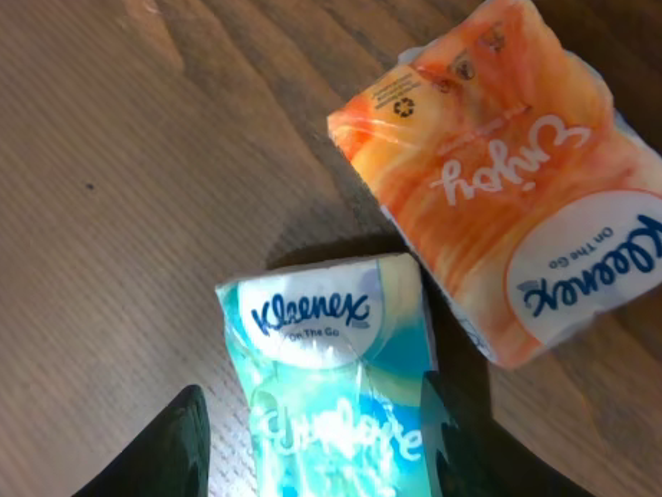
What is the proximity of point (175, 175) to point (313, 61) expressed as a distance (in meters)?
0.060

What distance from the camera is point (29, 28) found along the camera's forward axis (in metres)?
0.171

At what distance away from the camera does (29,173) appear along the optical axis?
6.87 inches

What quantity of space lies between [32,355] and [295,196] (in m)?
0.129

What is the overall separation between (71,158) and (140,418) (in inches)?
3.96

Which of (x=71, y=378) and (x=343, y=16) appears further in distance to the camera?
(x=71, y=378)

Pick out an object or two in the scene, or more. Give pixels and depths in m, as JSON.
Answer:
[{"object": "teal tissue pack", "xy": [341, 388], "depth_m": 0.113}, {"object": "orange tissue pack", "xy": [529, 180], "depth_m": 0.102}]

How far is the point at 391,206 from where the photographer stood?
4.45 inches

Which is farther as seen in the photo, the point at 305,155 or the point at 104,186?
the point at 104,186

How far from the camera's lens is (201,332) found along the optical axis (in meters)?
0.158

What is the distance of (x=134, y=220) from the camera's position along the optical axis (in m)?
0.163

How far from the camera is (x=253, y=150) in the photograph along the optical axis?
0.491 ft

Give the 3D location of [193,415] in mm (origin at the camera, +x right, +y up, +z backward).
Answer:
(-23, -28, -78)

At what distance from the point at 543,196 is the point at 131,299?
13.7 cm

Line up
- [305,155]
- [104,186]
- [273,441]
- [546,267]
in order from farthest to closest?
[104,186] → [305,155] → [273,441] → [546,267]

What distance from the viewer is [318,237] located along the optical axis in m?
0.146

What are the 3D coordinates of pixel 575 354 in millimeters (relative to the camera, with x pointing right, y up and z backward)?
(65, -28, -129)

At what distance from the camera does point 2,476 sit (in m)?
0.189
